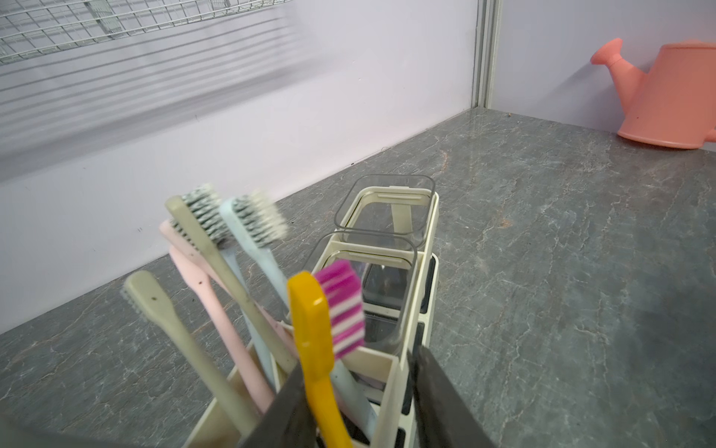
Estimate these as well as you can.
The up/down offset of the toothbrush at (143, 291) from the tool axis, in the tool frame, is 0.5 in up.
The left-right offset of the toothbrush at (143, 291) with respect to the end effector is 3.7 in left.
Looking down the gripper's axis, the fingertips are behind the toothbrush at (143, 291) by 0.9 in.
